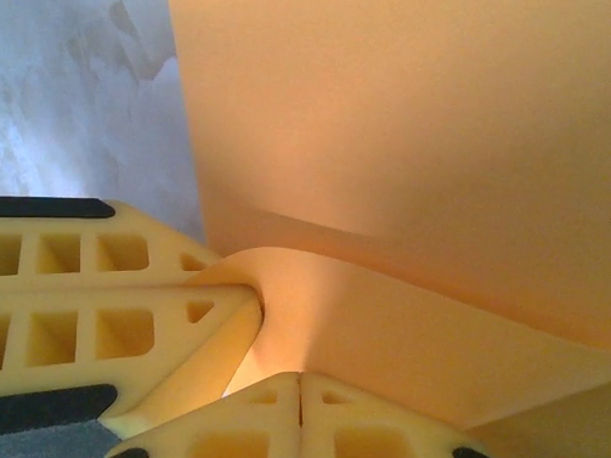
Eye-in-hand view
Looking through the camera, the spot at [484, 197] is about 6 cm away.
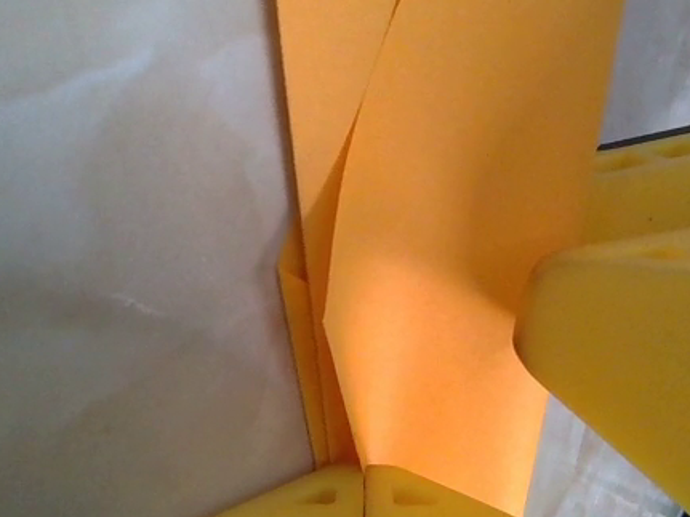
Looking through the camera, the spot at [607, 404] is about 7 cm away.
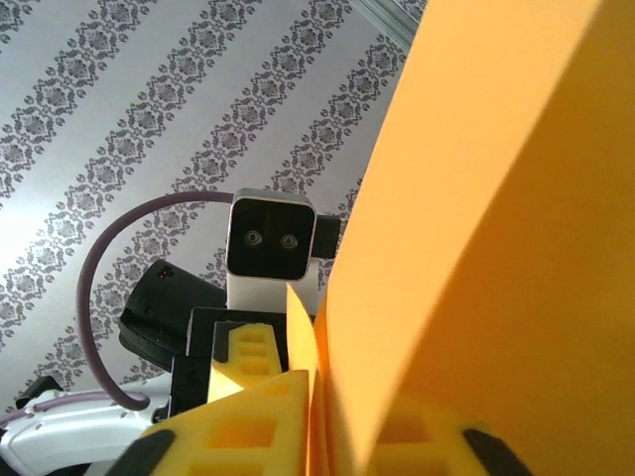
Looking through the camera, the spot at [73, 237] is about 69 cm away.
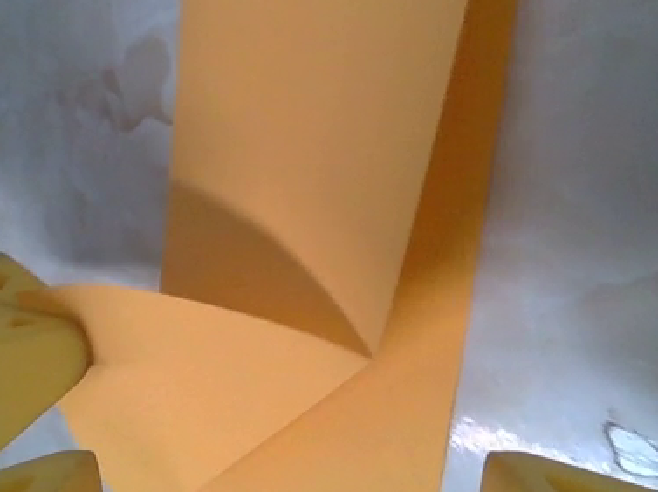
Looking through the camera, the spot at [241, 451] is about 18 cm away.
